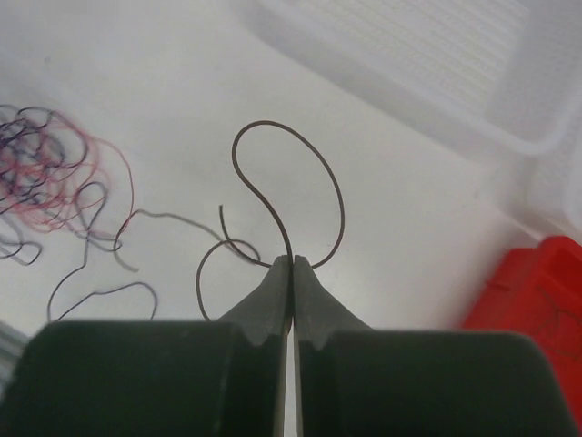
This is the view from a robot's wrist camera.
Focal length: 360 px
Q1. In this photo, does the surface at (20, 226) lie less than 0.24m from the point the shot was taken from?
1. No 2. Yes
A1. 1

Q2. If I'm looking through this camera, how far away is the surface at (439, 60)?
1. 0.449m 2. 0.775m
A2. 1

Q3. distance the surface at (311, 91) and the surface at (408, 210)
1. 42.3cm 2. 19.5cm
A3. 2

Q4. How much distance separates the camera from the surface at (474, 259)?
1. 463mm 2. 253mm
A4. 1

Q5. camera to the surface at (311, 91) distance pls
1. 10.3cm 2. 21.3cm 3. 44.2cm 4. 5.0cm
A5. 3

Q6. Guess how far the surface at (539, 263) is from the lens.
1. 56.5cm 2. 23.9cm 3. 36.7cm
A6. 3

